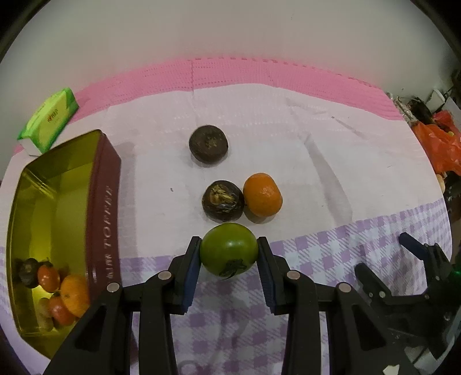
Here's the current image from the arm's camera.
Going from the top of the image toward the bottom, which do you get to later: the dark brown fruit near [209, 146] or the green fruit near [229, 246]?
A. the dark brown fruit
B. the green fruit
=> B
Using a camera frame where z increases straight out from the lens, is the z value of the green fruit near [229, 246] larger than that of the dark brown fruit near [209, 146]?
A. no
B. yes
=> A
